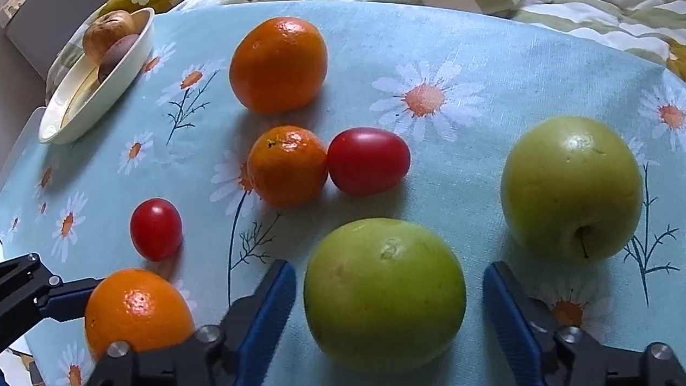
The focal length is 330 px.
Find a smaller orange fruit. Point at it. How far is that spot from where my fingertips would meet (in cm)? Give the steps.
Where the fingertips would meet: pixel (389, 274), depth ≈ 12.9 cm
Smaller orange fruit: pixel (287, 168), depth ≈ 13.2 cm
Forward = object depth − fingertip depth = 13.2 − 12.9 = 0.3 cm
Right of the fingertips ≈ -4.1 cm
Down from the fingertips ≈ -4.2 cm
Distance = √(forward² + right² + down²) = √(0.3² + (-4.1)² + (-4.2)²) = 5.9 cm
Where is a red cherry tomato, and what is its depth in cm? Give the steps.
Position in the image: (369, 161)
Opposite edges: (327, 162), (410, 162)
Size in pixels = 410 − 327 = 83 px
Real size ≈ 3.5 cm
Depth = focal length × real size / size in pixels = 330 × 3.5 / 83 = 13.9 cm
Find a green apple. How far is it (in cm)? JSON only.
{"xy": [384, 283], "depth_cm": 8.3}
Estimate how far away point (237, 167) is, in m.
0.173
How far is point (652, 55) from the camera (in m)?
0.322
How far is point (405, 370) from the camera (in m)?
0.089
